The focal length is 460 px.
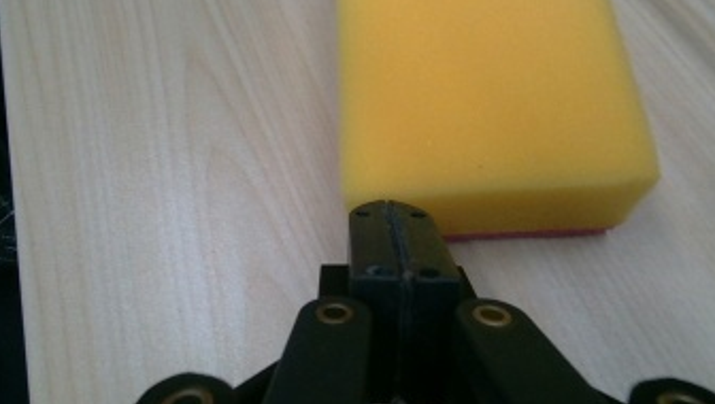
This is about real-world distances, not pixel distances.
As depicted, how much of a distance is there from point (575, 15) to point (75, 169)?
0.515 feet

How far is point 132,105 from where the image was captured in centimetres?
15.8

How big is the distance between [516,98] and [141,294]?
4.53 inches

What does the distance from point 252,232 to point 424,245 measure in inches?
2.74

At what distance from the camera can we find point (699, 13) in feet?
0.483

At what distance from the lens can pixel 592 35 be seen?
0.116 metres

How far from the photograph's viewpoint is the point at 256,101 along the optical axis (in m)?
0.153

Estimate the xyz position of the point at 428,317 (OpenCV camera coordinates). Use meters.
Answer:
(0.011, 0.018, 0.074)

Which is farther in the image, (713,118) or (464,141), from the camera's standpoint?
(713,118)

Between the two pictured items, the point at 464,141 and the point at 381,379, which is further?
the point at 464,141

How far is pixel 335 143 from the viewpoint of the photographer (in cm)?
14.4

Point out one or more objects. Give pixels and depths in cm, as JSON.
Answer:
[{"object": "sponge", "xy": [486, 77], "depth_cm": 11.5}]

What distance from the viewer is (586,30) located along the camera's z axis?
117 millimetres

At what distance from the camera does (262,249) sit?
0.134m

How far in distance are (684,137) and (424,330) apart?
10.7 cm

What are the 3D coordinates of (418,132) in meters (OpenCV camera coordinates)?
(0.014, -0.016, 0.111)

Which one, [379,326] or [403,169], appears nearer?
[379,326]

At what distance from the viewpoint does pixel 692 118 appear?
0.442ft
